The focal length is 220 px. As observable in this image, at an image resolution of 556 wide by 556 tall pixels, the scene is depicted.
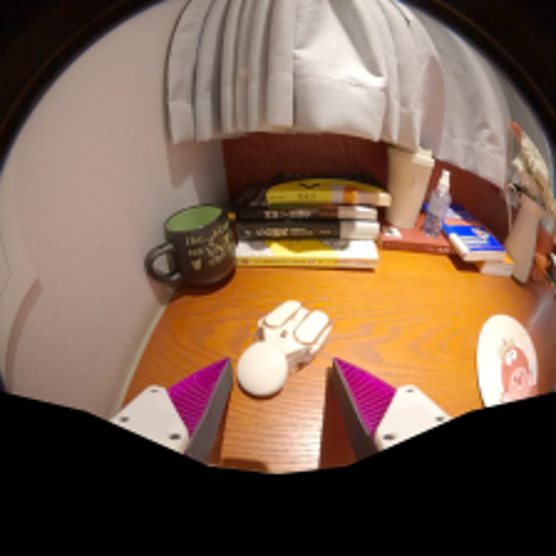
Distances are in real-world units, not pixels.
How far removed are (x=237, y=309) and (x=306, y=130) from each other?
0.233m

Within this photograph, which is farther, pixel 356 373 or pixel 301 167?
pixel 301 167

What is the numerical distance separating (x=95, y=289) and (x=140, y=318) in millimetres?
80

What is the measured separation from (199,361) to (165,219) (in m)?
0.192

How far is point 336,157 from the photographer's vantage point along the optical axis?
0.397 metres

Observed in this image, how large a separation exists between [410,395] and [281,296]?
0.208 metres

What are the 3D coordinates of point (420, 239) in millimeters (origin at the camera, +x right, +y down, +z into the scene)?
(260, -69, 331)

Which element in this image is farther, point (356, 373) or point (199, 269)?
point (199, 269)

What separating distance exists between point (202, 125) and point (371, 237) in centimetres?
31.1

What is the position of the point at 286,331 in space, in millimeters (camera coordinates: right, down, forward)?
(8, 51, 201)

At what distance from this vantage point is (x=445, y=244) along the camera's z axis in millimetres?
319

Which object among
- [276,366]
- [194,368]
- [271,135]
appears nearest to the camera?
[276,366]

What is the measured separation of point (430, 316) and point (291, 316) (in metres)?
0.188

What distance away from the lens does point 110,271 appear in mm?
173

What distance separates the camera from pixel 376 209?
11.87 inches

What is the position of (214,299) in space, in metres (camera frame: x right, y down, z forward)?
(-0.085, 0.029, 0.281)

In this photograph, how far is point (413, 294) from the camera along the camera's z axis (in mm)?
265

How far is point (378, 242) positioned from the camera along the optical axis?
352 millimetres

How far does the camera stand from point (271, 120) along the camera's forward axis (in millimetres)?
190

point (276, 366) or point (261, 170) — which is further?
point (261, 170)

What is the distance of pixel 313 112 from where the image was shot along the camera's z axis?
17.8cm

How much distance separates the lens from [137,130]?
0.165m

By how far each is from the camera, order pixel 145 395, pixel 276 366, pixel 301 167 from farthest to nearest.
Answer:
1. pixel 301 167
2. pixel 276 366
3. pixel 145 395
